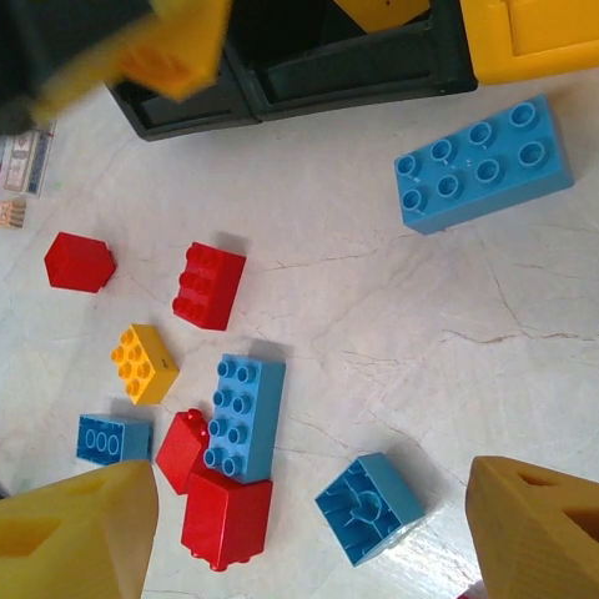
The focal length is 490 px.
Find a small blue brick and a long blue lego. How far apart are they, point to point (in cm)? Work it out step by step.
Small blue brick: pixel (110, 439), depth ≈ 33.5 cm
Long blue lego: pixel (506, 161), depth ≈ 18.4 cm
Difference in the image plane ≈ 25.5 cm
Depth difference = 33.5 − 18.4 = 15.1 cm
Straight-line distance = √(difference in the image plane² + depth difference²) = √(25.5² + 15.1²) = 29.6 cm
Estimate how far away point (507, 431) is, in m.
0.189
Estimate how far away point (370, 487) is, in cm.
21.2
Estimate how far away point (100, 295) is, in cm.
41.3
